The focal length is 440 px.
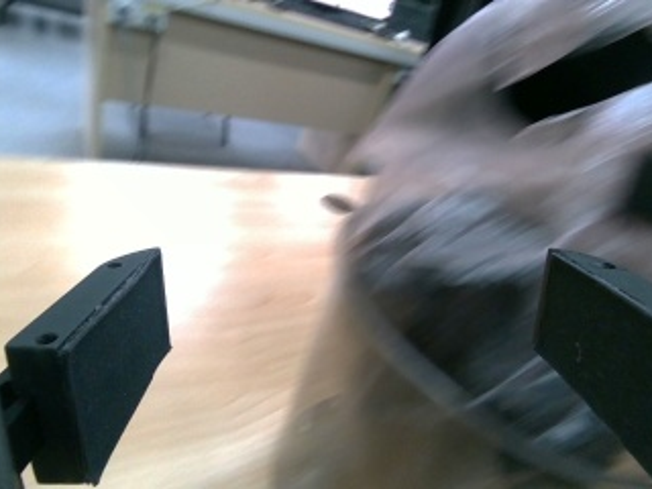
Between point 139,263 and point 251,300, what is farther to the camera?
point 251,300

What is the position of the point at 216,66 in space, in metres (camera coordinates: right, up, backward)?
(-0.381, 0.621, -1.524)

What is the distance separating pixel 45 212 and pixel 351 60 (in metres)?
1.54

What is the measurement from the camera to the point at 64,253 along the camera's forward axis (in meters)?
0.35

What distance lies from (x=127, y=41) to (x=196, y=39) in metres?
0.22

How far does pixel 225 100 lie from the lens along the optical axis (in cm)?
162.0

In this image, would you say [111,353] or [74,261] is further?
[74,261]

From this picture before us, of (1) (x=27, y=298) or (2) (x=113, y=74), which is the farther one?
(2) (x=113, y=74)

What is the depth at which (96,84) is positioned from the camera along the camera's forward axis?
1.46 meters

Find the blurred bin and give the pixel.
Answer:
[461, 276]

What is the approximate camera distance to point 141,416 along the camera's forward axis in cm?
26.0

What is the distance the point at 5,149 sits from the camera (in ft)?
5.24

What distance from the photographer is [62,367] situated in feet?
0.19

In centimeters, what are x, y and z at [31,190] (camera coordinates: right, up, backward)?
(-28.1, 5.1, -40.9)

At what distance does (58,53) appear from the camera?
2598 millimetres

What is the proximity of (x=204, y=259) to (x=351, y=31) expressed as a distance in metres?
1.47

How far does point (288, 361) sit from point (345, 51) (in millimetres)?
1589

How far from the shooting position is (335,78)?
1751 mm
